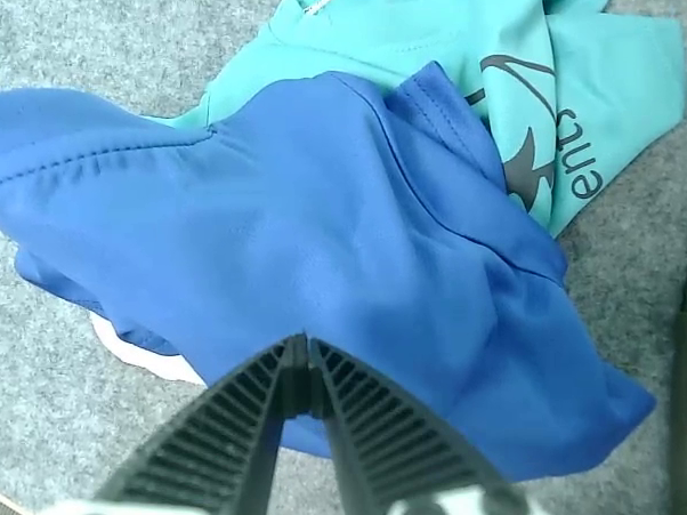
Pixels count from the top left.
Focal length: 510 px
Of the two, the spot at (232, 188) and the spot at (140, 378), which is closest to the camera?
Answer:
spot at (232, 188)
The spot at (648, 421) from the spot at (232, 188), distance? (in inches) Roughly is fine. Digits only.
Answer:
8
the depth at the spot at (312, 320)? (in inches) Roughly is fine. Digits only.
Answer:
6
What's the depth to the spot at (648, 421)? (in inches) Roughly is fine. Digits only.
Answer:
9
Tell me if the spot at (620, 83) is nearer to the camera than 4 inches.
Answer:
no
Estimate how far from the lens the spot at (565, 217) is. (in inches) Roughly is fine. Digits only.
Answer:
9
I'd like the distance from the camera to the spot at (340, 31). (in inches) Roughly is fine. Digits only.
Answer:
9
